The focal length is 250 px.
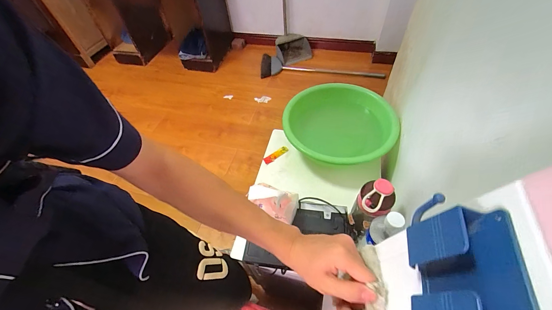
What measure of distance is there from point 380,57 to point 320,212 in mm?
1478

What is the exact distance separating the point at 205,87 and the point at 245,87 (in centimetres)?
36.0

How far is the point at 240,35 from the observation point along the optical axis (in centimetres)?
222.8

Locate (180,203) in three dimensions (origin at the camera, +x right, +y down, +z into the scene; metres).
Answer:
(-0.139, 0.070, 0.356)

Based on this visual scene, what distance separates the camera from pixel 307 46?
6.619 ft

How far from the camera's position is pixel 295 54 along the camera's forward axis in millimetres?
2134

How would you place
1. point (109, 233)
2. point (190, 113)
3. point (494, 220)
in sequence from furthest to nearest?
point (190, 113), point (109, 233), point (494, 220)

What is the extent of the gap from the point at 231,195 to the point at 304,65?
1751mm

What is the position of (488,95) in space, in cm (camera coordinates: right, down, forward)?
(70.7, -19.7, 81.6)

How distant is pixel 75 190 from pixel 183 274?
0.838 ft

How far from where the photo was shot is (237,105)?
1.693 metres

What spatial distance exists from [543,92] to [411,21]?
0.451 m

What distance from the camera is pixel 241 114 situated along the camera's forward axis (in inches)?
65.22

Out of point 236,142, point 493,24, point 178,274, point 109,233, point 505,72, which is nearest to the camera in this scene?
point 109,233

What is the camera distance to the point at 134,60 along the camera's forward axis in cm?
203.7

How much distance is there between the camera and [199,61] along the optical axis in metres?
1.897

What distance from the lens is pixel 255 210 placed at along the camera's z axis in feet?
1.228

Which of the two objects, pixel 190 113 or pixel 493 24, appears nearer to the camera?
pixel 493 24

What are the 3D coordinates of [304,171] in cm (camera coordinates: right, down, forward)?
(9.2, 5.2, 77.9)

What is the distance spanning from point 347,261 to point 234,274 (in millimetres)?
384

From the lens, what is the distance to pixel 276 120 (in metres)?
1.553
